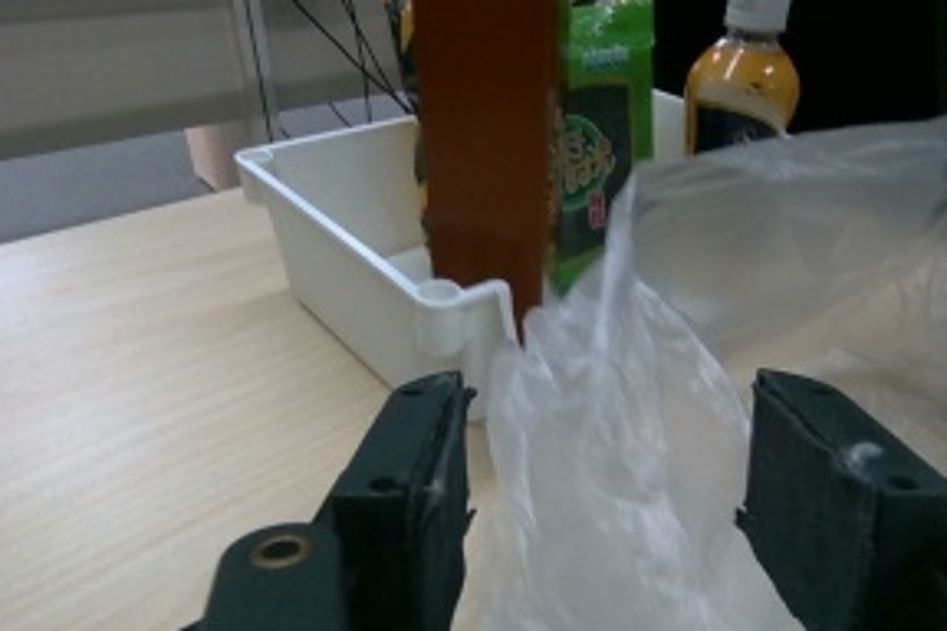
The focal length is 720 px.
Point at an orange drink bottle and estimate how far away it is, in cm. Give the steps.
Location: (744, 80)
Opposite edges: (692, 67), (794, 67)
Size in the image = 794 - 692 = 102 px
True size ~ 5.2 cm
Distance from the camera = focal length * true size / size in the image = 720 * 5.2 / 102 = 36.7 cm
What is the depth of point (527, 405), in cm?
16.3
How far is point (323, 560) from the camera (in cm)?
6.7
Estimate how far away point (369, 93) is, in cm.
171.8
